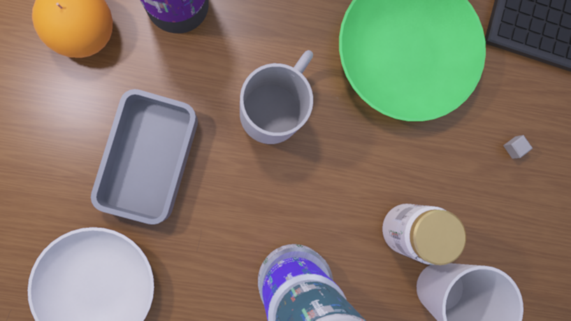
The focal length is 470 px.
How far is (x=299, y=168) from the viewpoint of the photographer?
0.574 meters

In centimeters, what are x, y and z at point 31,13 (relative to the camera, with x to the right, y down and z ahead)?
(-29.7, -17.2, 55.2)

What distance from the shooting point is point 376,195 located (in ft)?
1.911

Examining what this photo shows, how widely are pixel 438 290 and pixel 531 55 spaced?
12.84 inches

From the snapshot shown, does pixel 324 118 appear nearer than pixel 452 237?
No

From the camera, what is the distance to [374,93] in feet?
1.880

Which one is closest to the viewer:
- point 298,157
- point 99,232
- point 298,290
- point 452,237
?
point 298,290

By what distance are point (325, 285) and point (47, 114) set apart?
376 mm

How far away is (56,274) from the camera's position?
53.0cm

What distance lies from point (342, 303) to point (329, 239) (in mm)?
227

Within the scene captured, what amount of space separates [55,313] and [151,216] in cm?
14.6

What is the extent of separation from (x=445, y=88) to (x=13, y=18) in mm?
522

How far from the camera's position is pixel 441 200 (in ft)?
1.937

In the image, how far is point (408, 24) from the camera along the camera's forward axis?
0.594 metres

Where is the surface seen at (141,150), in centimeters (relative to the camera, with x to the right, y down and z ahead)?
(-16.8, -1.2, 55.4)

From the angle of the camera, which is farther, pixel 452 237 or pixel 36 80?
pixel 36 80

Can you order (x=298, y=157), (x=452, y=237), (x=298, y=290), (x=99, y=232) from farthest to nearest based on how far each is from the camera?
(x=298, y=157) > (x=99, y=232) > (x=452, y=237) > (x=298, y=290)

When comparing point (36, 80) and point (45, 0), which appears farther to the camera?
point (36, 80)

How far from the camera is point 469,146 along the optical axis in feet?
1.962

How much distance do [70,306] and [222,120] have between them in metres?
0.273

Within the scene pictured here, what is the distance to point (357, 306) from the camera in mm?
573

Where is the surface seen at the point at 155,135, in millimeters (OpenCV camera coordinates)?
(-153, -30, 556)

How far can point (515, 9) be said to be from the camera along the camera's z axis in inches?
23.46
